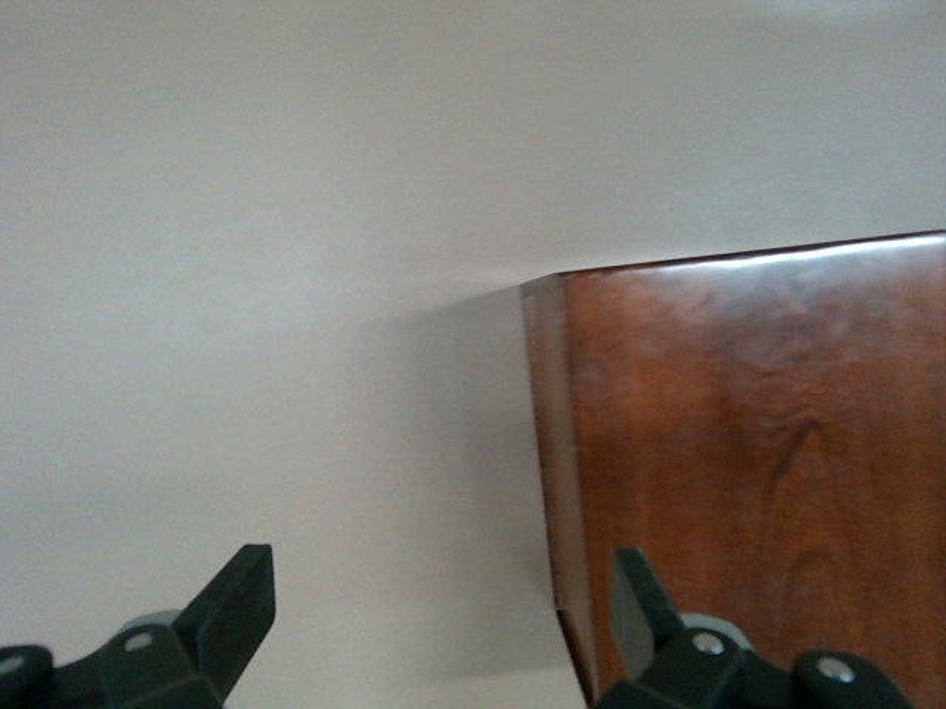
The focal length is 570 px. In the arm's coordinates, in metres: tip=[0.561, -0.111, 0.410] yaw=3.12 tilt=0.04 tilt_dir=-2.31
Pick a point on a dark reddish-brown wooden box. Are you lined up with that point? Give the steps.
Dark reddish-brown wooden box: pixel (754, 458)
Where the gripper would land: (457, 399)
Offset right in the image ≈ 0.197 m
Offset up in the image ≈ -0.018 m
Image right, in the arm's axes = (cos(yaw), sin(yaw)) = (cos(3.12), sin(3.12)) = (-1.000, 0.022)
Image up, in the arm's axes = (-sin(yaw), cos(yaw)) = (-0.022, -1.000)
Move = offset right × image right + offset up × image up = 0.197 × (-1.000, 0.022) + (-0.018) × (-0.022, -1.000) = (-0.197, 0.022) m
Goal = tip + move = (0.561, -0.111) + (-0.197, 0.022) = (0.364, -0.089) m
Distance to move = √((-0.197)² + 0.022²) = 0.198 m
Lined up (within 0.02 m)? 0.198 ≥ 0.02, so no
